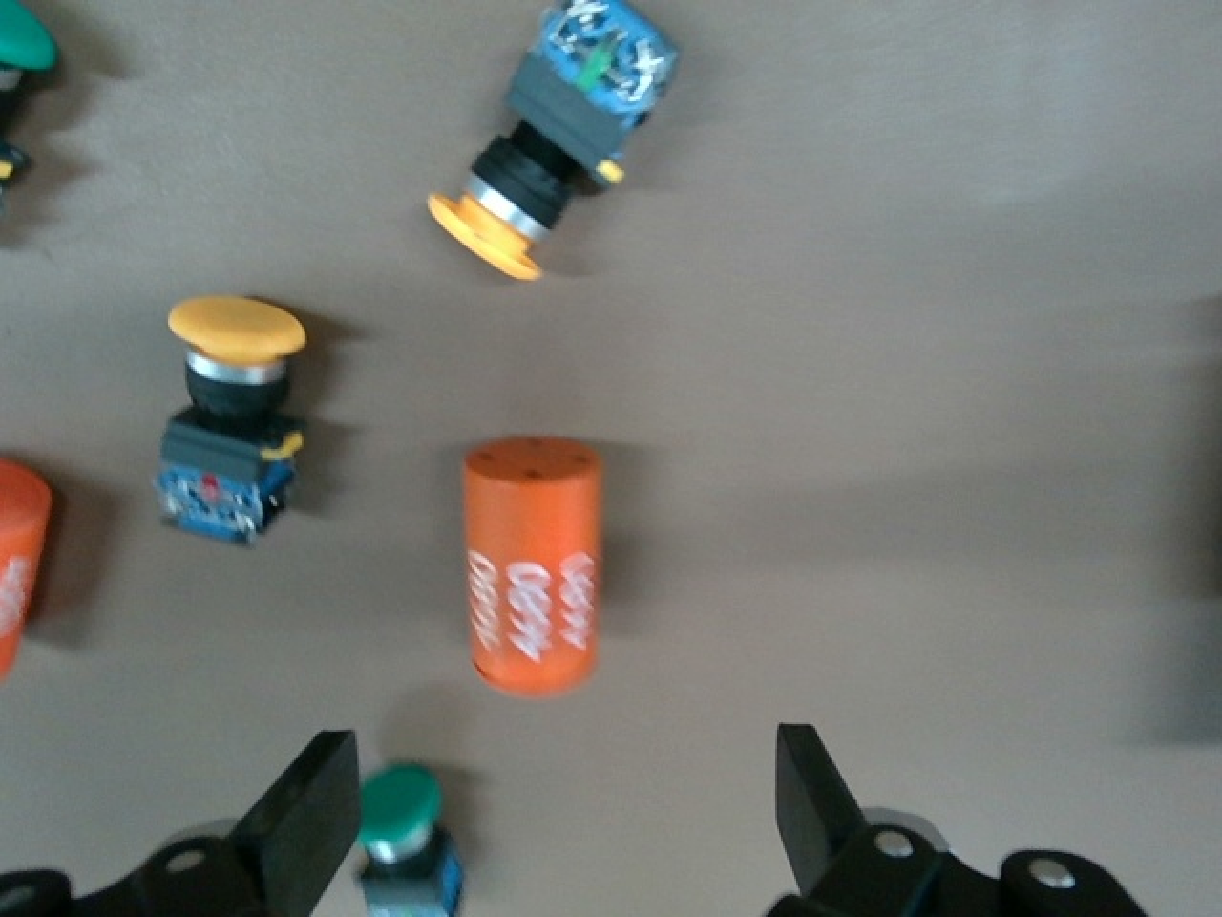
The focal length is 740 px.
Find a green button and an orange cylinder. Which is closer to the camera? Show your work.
Green button: pixel (401, 797), depth ≈ 30.5 cm
Orange cylinder: pixel (531, 488), depth ≈ 22.8 cm
Compare the depths: 22.8 < 30.5
Closer: orange cylinder
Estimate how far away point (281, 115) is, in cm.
22.9
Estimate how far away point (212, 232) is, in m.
0.243
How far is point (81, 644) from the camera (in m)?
0.304
